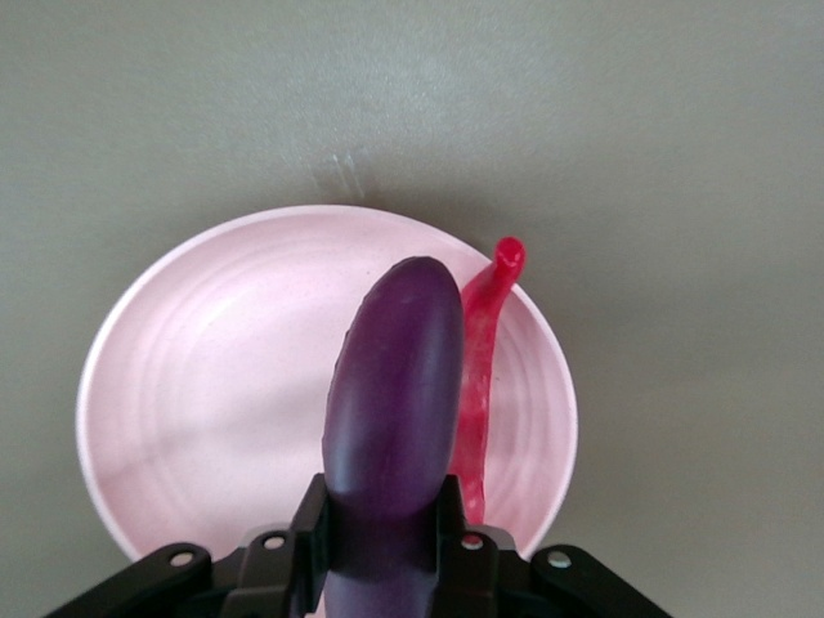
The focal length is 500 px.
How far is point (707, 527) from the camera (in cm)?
26.7
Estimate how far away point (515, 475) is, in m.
0.233
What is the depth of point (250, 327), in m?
0.208
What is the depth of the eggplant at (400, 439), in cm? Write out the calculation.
Actual span ≈ 3.7 cm
Edge pixels: (325, 430), (452, 446)
Apparent span = √((452 - 325)² + (446 - 430)²) = 128 px
Distance = focal length × actual span / apparent span = 500 × 3.7 / 128 = 14.5 cm
